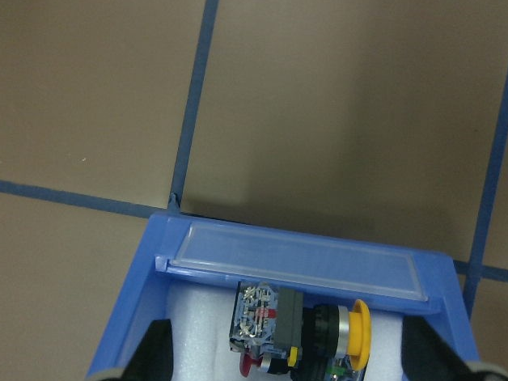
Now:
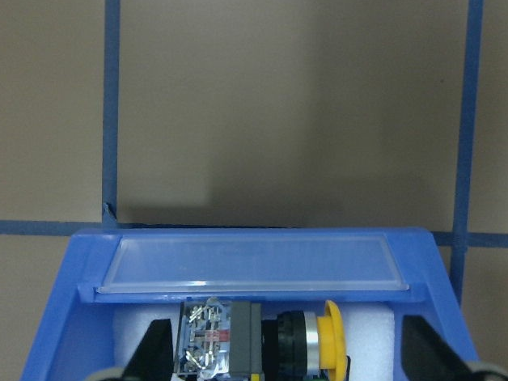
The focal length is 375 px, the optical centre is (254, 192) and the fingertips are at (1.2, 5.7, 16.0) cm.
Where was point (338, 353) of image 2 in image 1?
[364, 341]
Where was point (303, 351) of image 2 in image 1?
[335, 336]
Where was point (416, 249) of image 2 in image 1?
[437, 269]
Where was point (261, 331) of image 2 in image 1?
[302, 314]
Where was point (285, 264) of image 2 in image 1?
[324, 265]
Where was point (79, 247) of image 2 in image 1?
[157, 225]
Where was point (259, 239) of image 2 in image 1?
[305, 241]
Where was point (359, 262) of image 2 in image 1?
[387, 272]
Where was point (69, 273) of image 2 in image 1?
[149, 244]
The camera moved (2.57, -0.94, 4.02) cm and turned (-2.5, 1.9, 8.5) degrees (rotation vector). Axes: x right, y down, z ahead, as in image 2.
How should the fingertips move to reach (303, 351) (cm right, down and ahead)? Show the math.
Match in image 1: (335, 336)
Lens distortion: small
Without the rotation = (335, 336) rotated by (2.5, -1.9, -8.5) degrees = (340, 304)
Parallax in y = 304 - 351 = -47 px
Pixels from centre = 304 - 192 = 112 px
Depth = (focal length * move down - pixels from centre * move ahead) / parallax = (375 * (-0.94) - 112 * 4.02) / (-47) = (-352.5 - 450.24) / (-47) = -802.74 / (-47) = 17.1 cm
Right of the camera = (x - centre x) * depth / focal length = (303 - 254) * 17.1 / 375 = 2.2 cm
Down from the camera = (y - centre y) * depth / focal length = (351 - 192) * 17.1 / 375 = 7.3 cm
Offset = (right, down, depth) - fingertips = (2.2, 7.3, 17.1) - (1.2, 5.7, 16.0) = (1.0, 1.6, 1.1) cm
Is that point where the fingertips would close? maybe
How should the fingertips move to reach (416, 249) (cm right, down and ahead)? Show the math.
Match in image 1: (437, 269)
Lens distortion: small
Without the rotation = (437, 269) rotated by (2.5, -1.9, -8.5) degrees = (429, 225)
Parallax in y = 225 - 249 = -24 px
Pixels from centre = 225 - 192 = 33 px
Depth = (focal length * move down - pixels from centre * move ahead) / parallax = (375 * (-0.94) - 33 * 4.02) / (-24) = (-352.5 - 132.66) / (-24) = -485.16 / (-24) = 20.2 cm
Right of the camera = (x - centre x) * depth / focal length = (416 - 254) * 20.2 / 375 = 8.7 cm
Down from the camera = (y - centre y) * depth / focal length = (249 - 192) * 20.2 / 375 = 3.1 cm
Offset = (right, down, depth) - fingertips = (8.7, 3.1, 20.2) - (1.2, 5.7, 16.0) = (7.5, -2.6, 4.2) cm
Is that point where the fingertips would close? no
